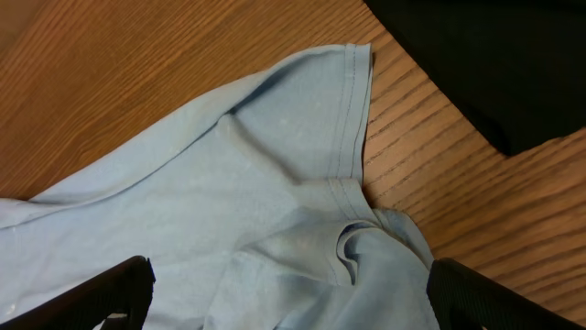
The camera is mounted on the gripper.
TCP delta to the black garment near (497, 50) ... Right by 4 inches, up by 2 inches, forward by 4 inches.
